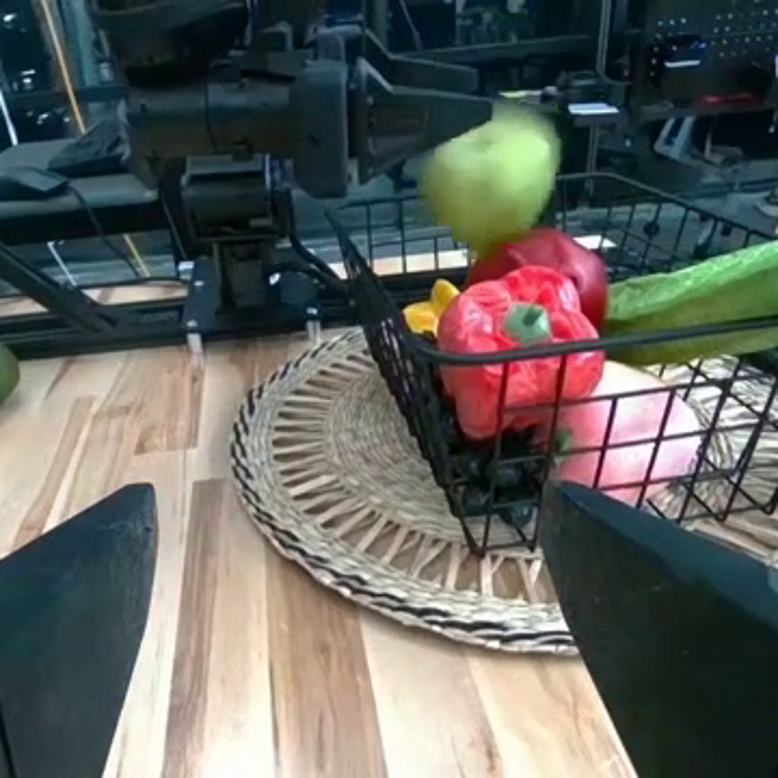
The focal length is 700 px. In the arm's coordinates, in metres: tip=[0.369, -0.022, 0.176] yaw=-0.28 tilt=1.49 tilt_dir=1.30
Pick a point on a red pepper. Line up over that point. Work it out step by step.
Red pepper: at (474, 323)
Where the gripper would land: below the image
Offset right in the image ≈ 0.067 m
Offset up in the image ≈ 0.205 m
Image right, in the arm's axes = (cos(yaw), sin(yaw)) = (cos(-0.28), sin(-0.28)) = (0.961, -0.276)
Image up, in the arm's axes = (-sin(yaw), cos(yaw)) = (0.276, 0.961)
Move = offset right × image right + offset up × image up = 0.067 × (0.961, -0.276) + 0.205 × (0.276, 0.961) = (0.121, 0.179) m
Target = tip + move = (0.369, -0.022) + (0.121, 0.179) = (0.490, 0.157) m
Distance to move = √(0.121² + 0.179²) = 0.216 m
Lined up before the move (within 0.02 m)? 0.216 ≥ 0.02, so no
